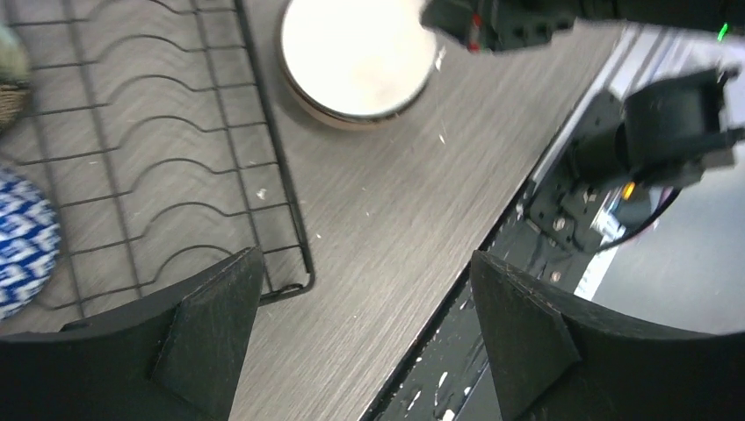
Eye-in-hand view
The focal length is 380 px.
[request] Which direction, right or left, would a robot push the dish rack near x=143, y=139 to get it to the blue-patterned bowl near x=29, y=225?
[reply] left
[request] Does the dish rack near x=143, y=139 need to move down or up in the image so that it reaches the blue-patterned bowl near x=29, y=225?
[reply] down
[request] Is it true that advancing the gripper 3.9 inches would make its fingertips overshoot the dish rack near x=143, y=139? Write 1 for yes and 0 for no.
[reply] 0
